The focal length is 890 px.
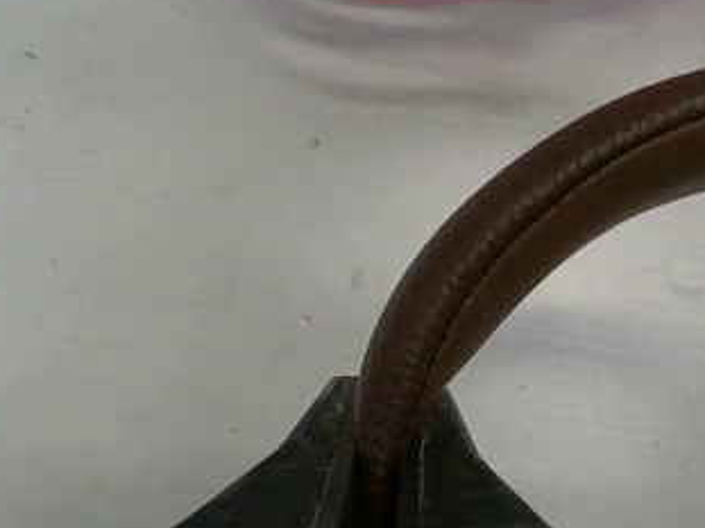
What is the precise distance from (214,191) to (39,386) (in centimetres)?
7.9

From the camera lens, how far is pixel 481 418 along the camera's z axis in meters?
0.267

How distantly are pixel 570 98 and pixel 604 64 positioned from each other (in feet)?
0.052

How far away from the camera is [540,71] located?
0.283 meters

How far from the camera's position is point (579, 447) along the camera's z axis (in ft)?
0.865

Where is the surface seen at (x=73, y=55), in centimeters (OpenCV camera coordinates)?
(-8.8, -6.6, 29.2)

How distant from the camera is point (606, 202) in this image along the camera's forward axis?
0.112 m

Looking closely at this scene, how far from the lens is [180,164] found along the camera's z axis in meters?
0.284

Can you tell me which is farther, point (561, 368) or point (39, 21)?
point (39, 21)

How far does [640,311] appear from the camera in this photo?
0.882 feet

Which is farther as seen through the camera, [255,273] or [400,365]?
[255,273]

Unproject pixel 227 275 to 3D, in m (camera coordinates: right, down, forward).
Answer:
(-0.038, 0.004, 0.278)

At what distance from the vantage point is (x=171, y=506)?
26.8 centimetres

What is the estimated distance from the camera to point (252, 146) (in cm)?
28.4

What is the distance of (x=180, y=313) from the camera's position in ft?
0.909

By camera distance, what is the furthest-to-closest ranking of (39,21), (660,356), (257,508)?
1. (39,21)
2. (660,356)
3. (257,508)

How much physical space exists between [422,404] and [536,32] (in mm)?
203

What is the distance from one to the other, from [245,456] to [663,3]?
19.5 centimetres

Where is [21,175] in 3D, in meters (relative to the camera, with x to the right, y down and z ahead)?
(-0.102, -0.027, 0.287)

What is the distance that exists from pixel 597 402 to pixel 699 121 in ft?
0.557

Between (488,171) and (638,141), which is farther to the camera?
(488,171)

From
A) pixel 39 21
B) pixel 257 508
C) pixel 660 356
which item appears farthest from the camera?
pixel 39 21
